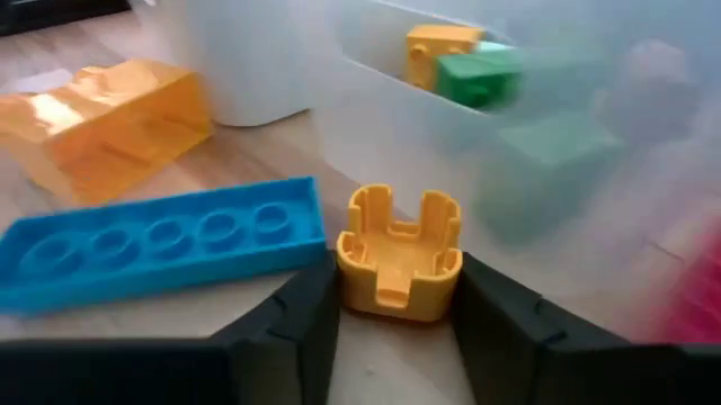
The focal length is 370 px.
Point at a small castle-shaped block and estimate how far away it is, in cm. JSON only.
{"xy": [399, 250], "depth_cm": 10.9}
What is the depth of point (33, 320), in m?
0.102
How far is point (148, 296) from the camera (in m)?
0.107
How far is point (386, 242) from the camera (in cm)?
11.1
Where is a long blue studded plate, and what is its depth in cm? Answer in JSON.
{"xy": [158, 253], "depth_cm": 10.5}
